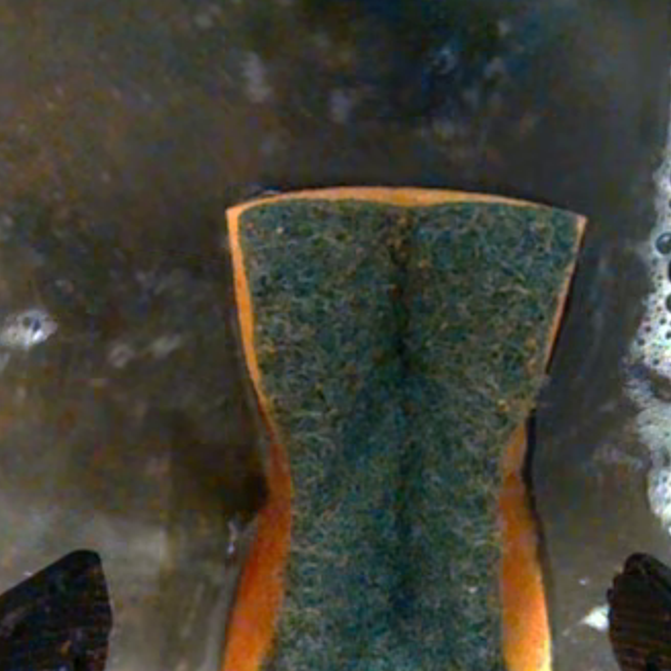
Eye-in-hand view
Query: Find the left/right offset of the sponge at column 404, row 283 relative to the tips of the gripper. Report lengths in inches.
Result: Right by 0.3 in.
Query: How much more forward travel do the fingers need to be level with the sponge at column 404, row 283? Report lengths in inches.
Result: 0.7 in.
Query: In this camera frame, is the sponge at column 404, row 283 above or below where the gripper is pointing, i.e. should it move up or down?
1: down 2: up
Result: 2
